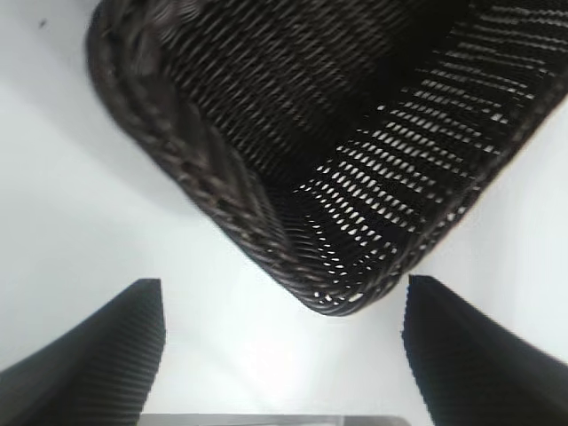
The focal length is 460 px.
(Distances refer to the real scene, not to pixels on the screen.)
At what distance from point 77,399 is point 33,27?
21.0 centimetres

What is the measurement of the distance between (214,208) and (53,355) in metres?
0.094

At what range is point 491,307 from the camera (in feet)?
1.399

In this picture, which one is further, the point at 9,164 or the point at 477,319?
the point at 9,164

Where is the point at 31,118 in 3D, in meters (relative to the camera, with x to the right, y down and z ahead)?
(-0.130, -0.042, 0.233)

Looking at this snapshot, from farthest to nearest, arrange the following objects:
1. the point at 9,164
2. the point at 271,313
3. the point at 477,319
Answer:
1. the point at 271,313
2. the point at 9,164
3. the point at 477,319

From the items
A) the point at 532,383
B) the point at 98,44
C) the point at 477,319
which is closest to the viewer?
the point at 532,383

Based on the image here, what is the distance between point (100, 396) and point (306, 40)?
234 millimetres

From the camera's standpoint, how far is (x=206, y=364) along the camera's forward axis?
0.315 m

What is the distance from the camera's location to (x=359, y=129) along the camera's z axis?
299 mm

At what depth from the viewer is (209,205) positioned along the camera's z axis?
168mm

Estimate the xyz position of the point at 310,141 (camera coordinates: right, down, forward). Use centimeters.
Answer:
(1.3, -3.8, 28.9)

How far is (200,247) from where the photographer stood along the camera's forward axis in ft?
0.952

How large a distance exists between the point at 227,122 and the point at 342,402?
0.254m

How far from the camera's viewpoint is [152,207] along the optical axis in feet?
0.890

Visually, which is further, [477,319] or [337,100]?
[337,100]

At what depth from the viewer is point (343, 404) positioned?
0.382 metres

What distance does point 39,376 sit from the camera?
7.1cm

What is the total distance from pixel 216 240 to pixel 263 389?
0.128 metres

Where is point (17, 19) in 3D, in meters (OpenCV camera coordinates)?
(-0.128, -0.086, 0.217)

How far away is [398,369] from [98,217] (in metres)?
0.281

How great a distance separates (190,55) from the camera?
245mm

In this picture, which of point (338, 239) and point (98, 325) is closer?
point (98, 325)
